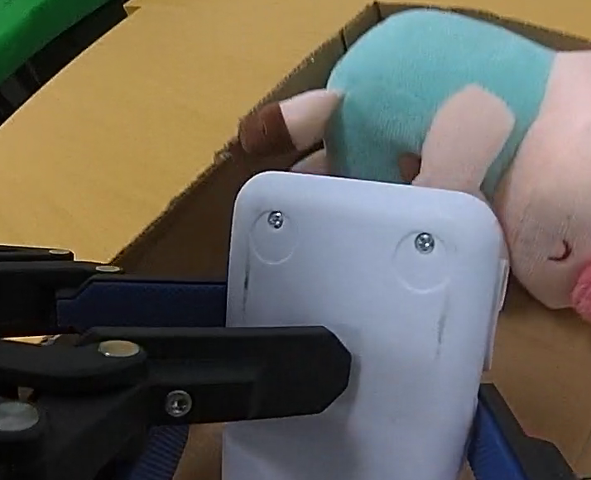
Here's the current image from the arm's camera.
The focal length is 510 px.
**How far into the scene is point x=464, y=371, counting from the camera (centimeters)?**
10.4

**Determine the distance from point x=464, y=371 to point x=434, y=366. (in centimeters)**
0.7

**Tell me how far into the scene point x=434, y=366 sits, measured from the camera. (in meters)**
0.105

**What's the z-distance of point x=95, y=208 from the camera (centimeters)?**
34.4

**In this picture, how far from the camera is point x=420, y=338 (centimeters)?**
10.6

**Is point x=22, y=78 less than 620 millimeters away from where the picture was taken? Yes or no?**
No

